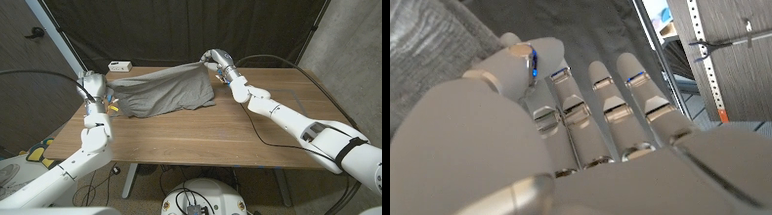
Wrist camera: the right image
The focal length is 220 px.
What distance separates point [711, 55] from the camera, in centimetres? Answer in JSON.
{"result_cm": 144.6}
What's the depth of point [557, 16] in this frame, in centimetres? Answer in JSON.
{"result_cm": 60.4}
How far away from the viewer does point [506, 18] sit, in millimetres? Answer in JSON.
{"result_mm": 543}
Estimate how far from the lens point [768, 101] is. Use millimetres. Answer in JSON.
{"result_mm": 1463}
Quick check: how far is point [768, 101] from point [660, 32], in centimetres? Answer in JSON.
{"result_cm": 68.4}
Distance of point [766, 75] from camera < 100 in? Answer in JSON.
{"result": true}
